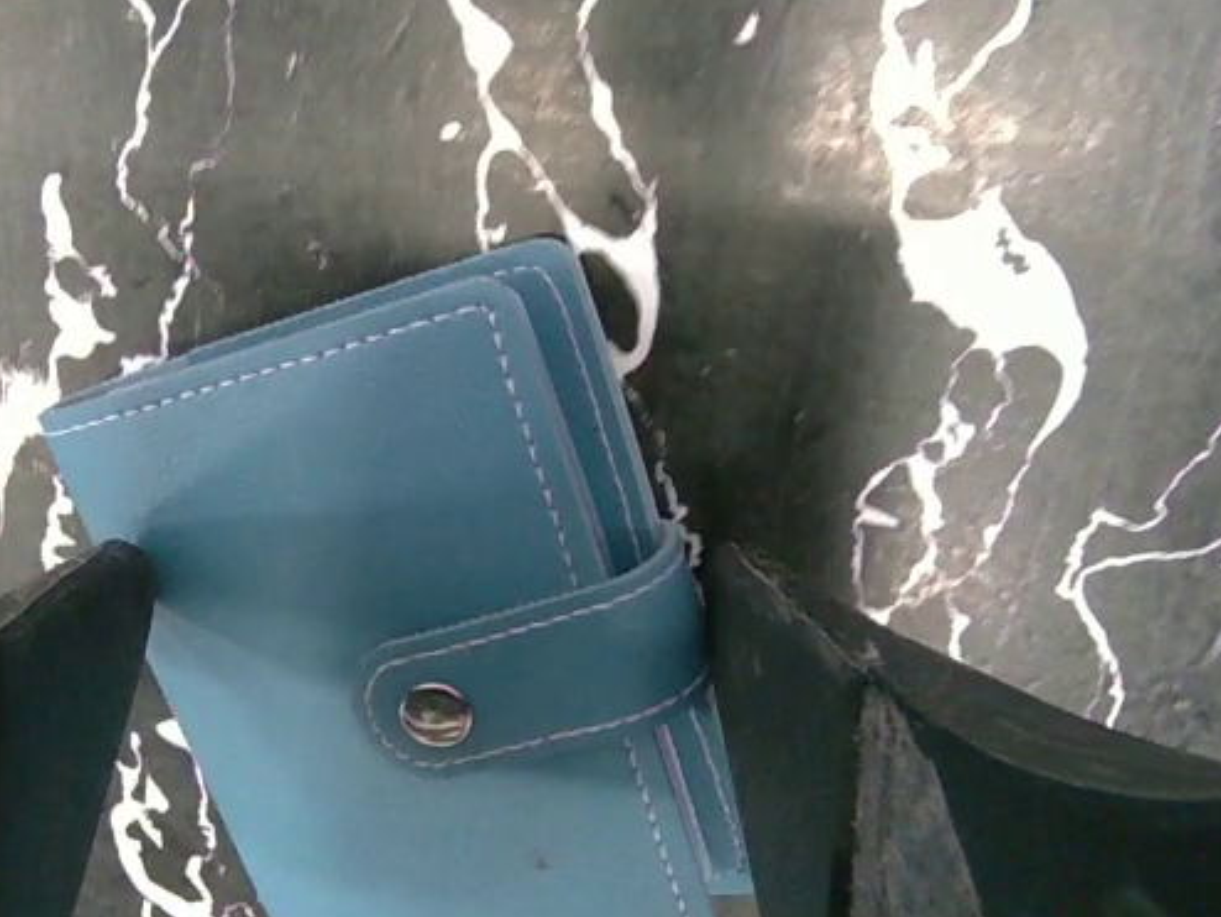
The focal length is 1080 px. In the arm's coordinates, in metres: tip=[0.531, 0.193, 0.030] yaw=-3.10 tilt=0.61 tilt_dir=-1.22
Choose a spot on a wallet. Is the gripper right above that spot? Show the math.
Wallet: pixel (426, 648)
Spot straight below the gripper: (420, 565)
Error right in the image ≈ 0.004 m
Error up in the image ≈ -0.005 m
Image right, in the arm's axes = (cos(yaw), sin(yaw)) = (cos(-3.10), sin(-3.10)) = (-0.999, -0.042)
Image up, in the arm's axes = (-sin(yaw), cos(yaw)) = (0.042, -0.999)
Move = error right × image right + error up × image up = 0.004 × (-0.999, -0.042) + (-0.005) × (0.042, -0.999) = (-0.004, 0.005) m
New position = tip + move = (0.531, 0.193) + (-0.004, 0.005) = (0.527, 0.198) m
Length of the move = √((-0.004)² + 0.005²) = 0.006 m
Lined up (within 0.02 m)? 0.006 < 0.02, so yes
